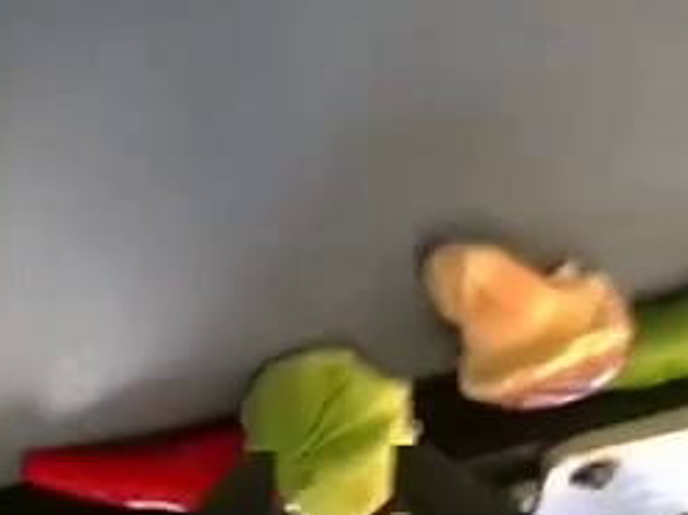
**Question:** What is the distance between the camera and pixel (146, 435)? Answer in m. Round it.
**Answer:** Around 0.17 m

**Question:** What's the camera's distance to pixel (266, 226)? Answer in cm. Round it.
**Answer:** Around 13 cm

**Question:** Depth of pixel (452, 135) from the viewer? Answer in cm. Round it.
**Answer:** Around 12 cm

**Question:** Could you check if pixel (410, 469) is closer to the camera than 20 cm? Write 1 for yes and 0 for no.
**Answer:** 1

